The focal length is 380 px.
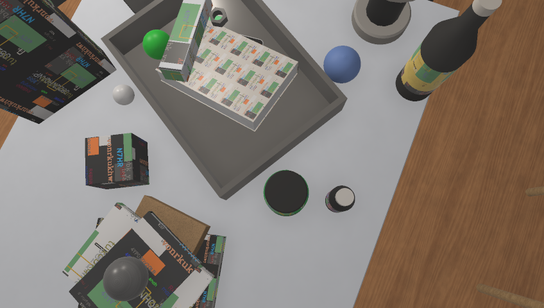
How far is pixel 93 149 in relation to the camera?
0.70 m

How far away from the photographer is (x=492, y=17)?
1.46 metres

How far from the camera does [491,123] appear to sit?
1.39 m

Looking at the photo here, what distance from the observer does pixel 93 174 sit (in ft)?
2.27

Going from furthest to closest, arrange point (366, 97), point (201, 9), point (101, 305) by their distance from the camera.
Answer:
point (366, 97) > point (201, 9) > point (101, 305)

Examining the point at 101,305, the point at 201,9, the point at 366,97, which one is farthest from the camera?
the point at 366,97

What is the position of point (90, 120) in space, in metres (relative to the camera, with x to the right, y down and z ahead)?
(-0.383, -0.071, 0.801)

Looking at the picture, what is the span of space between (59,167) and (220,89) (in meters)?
0.38

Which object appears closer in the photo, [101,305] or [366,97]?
[101,305]

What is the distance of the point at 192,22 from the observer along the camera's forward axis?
719 millimetres

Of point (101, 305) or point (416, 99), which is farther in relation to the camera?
point (416, 99)

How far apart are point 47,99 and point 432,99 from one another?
1.24 metres

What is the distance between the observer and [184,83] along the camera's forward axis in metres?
0.71

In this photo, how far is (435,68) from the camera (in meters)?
0.63

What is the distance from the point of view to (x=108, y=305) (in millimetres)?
618

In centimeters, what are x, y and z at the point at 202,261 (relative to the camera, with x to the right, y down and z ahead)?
(-12.9, 20.0, 70.4)

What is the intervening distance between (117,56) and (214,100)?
225mm

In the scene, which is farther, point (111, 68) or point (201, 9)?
point (111, 68)

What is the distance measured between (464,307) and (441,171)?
464 millimetres

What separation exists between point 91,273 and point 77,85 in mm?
385

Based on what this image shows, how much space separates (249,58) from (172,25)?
0.727 ft

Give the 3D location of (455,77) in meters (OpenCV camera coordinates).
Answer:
(0.691, -0.286, 1.423)

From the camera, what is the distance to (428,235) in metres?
1.32
